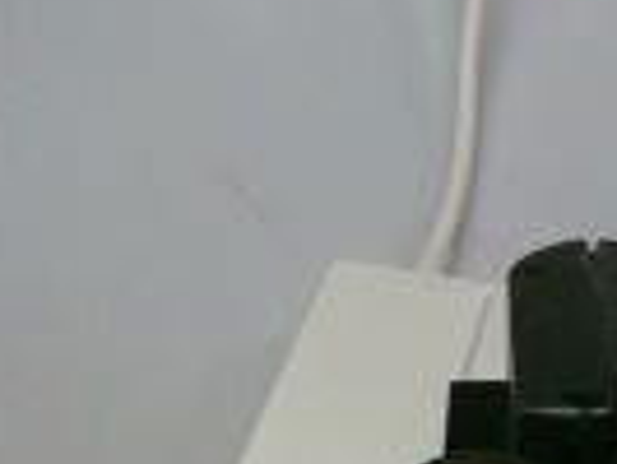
The point at (164,341) or the point at (276,457), farther from camera?
the point at (164,341)

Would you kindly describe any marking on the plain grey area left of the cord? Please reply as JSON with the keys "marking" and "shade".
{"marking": "faint short smudges", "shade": "slightly darker grey"}

Is it the case that the point at (378,44) lies farther from the camera than the point at (336,447)? Return a boolean.
true

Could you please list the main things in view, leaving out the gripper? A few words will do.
A white flat-sided object, a white cable and a pale grey surface.

Can you tell how far the point at (549,285) is from the camera (centimetres)?
9.5 centimetres

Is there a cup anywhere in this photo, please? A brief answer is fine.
No, there's no cup in view.

